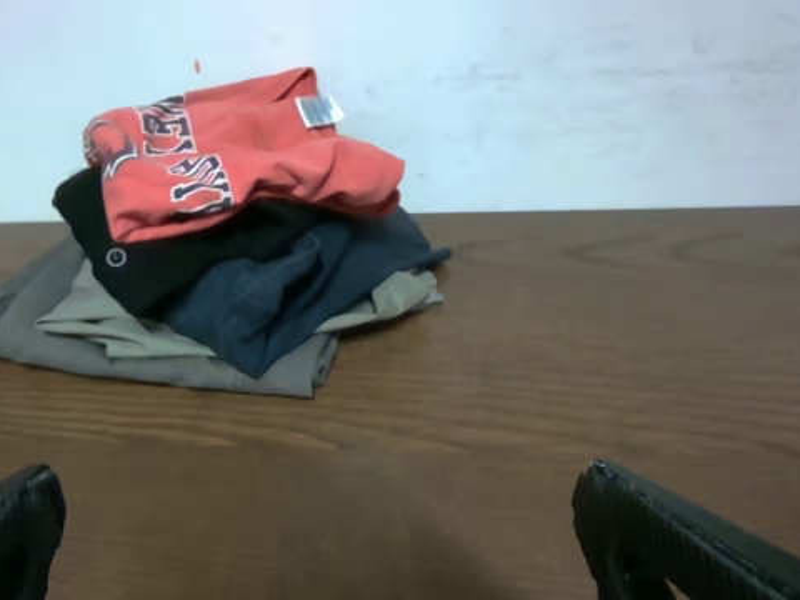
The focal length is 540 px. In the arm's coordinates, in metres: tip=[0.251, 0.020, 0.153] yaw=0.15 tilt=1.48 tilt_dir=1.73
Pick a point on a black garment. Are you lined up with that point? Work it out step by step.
Black garment: pixel (142, 250)
Where the gripper would land if it went straight down: below the image
Offset right in the image ≈ -0.121 m
Offset up in the image ≈ 0.256 m
Image right, in the arm's axes = (cos(yaw), sin(yaw)) = (cos(0.15), sin(0.15)) = (0.989, 0.149)
Image up, in the arm's axes = (-sin(yaw), cos(yaw)) = (-0.149, 0.989)
Move = offset right · image right + offset up · image up = -0.121 · (0.989, 0.149) + 0.256 · (-0.149, 0.989) = (-0.158, 0.235) m
Target = tip + move = (0.251, 0.020) + (-0.158, 0.235) = (0.093, 0.255) m
Length of the move = √((-0.158)² + 0.235²) = 0.283 m
Lined up (within 0.02 m)? 0.283 ≥ 0.02, so no
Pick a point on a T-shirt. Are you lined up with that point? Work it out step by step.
T-shirt: pixel (225, 159)
Where the gripper would land if it went straight down: below the image
Offset right in the image ≈ -0.069 m
Offset up in the image ≈ 0.312 m
Image right, in the arm's axes = (cos(yaw), sin(yaw)) = (cos(0.15), sin(0.15)) = (0.989, 0.149)
Image up, in the arm's axes = (-sin(yaw), cos(yaw)) = (-0.149, 0.989)
Move = offset right · image right + offset up · image up = -0.069 · (0.989, 0.149) + 0.312 · (-0.149, 0.989) = (-0.115, 0.298) m
Target = tip + move = (0.251, 0.020) + (-0.115, 0.298) = (0.136, 0.318) m
Length of the move = √((-0.115)² + 0.298²) = 0.319 m
Lined up (within 0.02 m)? 0.319 ≥ 0.02, so no
